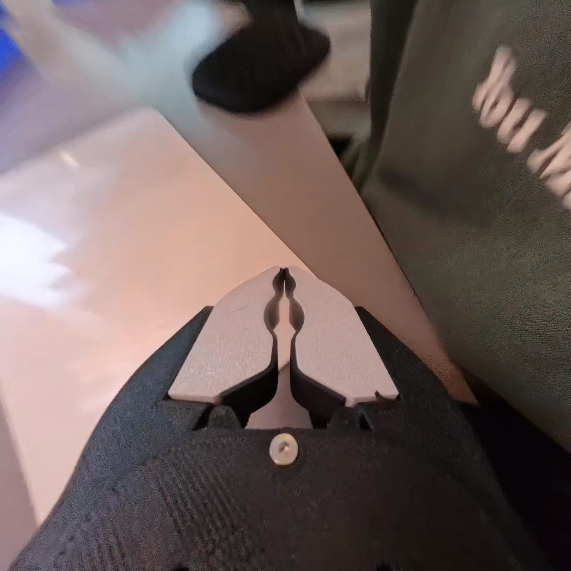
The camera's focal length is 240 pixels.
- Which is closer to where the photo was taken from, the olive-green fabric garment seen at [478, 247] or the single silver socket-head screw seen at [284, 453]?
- The single silver socket-head screw
